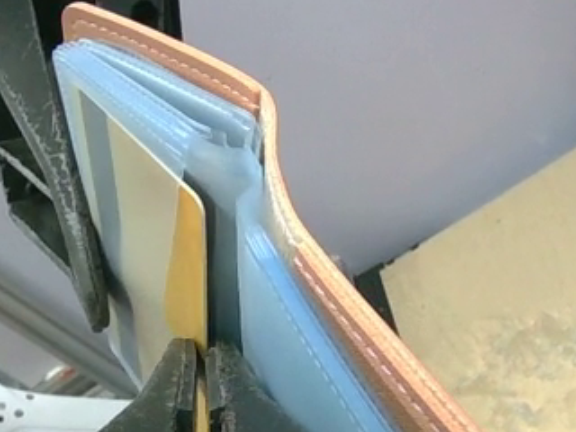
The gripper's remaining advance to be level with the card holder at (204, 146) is 0.01 metres.
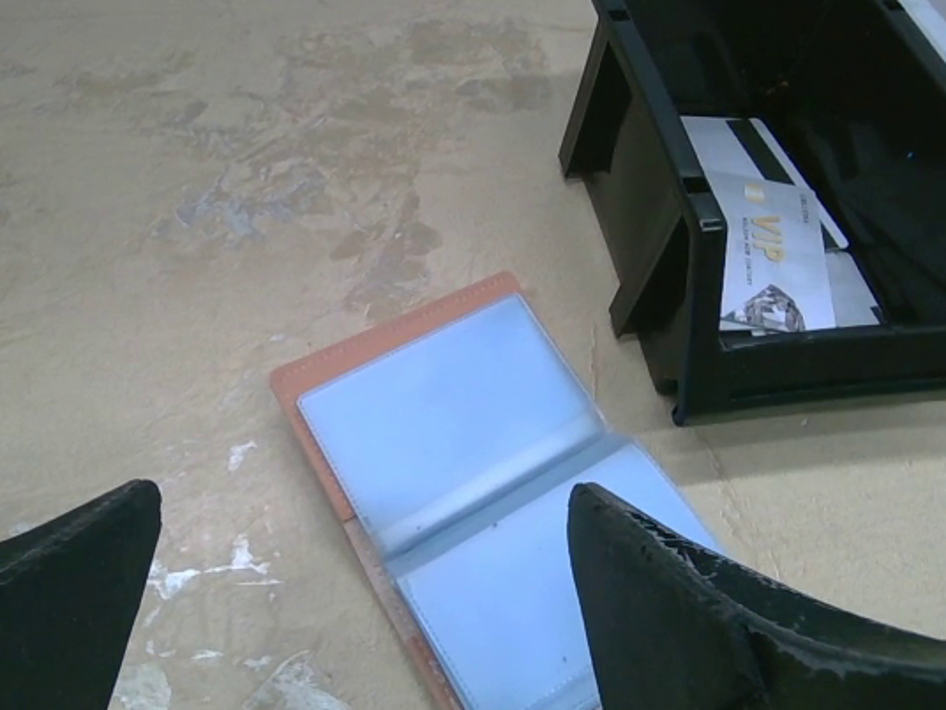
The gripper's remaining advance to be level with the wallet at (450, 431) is 0.07 metres.
